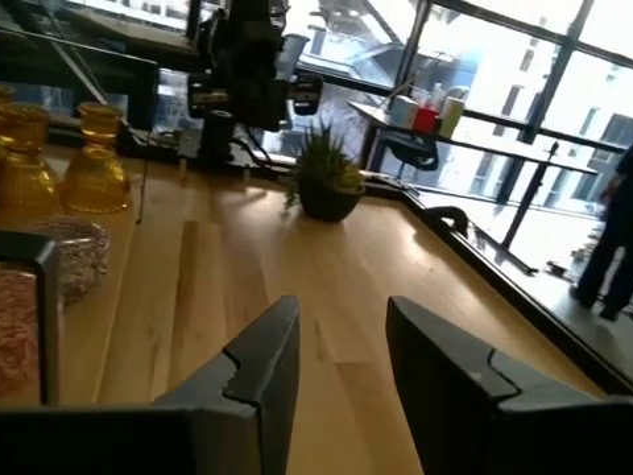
Q: how far is the surface at x=598, y=160 from the surface at x=499, y=352 in real life
Tell me briefly.
A: They're about 5748 millimetres apart.
Q: Distance from the surface at x=492, y=170 to the surface at x=615, y=73? Tell me briefly.
A: About 1628 millimetres, straight-line.
Q: Which is further off, the surface at x=25, y=156 or the surface at x=98, y=27? Tell me briefly.
A: Probably the surface at x=98, y=27.
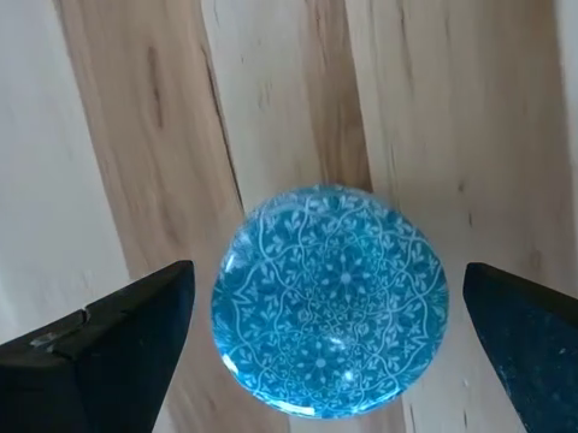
Q: how far is the surface at x=114, y=356 from the pale blue candle stick holder seen at x=329, y=302 in real life
Tell me briefly.
A: They're about 49 millimetres apart.
Q: Distance from the surface at x=458, y=54 to the surface at x=86, y=202? Tell me briefly.
A: About 135 millimetres, straight-line.
Q: Which is further off, the surface at x=86, y=202 or the pale blue candle stick holder seen at x=329, y=302? Tell me briefly.
A: Probably the surface at x=86, y=202.
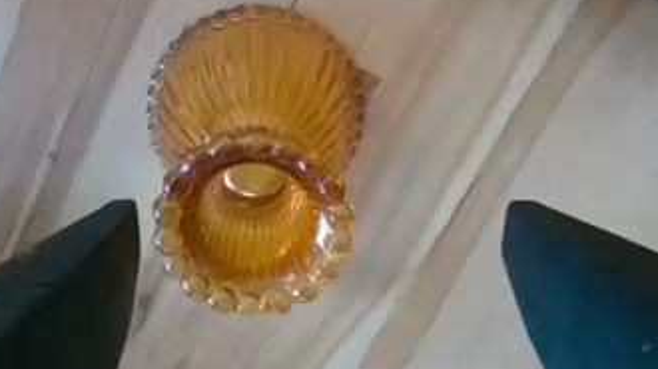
Q: how far is the surface at x=487, y=274 from the surface at x=573, y=84 in real life
Tell me briefly.
A: They're about 73 millimetres apart.
Q: Distance from the surface at x=591, y=64 to the surface at x=563, y=304? Tell me briefly.
A: About 149 millimetres, straight-line.
Q: Which is further off, the surface at x=591, y=64 or the surface at x=563, y=304? Tell me briefly.
A: Probably the surface at x=591, y=64.
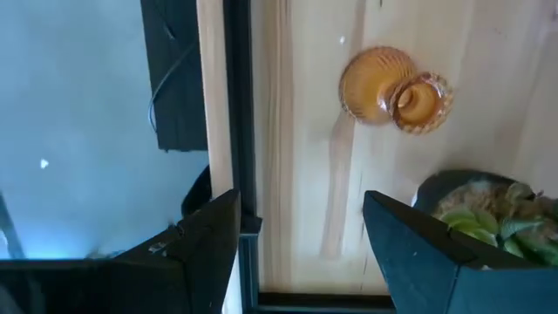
Q: how far is the surface at x=341, y=73 from the amber holder seen at x=393, y=87 in real life
Tell me briefly.
A: They're about 76 millimetres apart.
Q: Distance from the surface at x=371, y=75 to the surface at x=459, y=168? Tell me briefly.
A: About 140 millimetres, straight-line.
Q: Which is further off, the surface at x=341, y=73 or the amber holder seen at x=393, y=87? Tell me briefly.
A: Probably the surface at x=341, y=73.
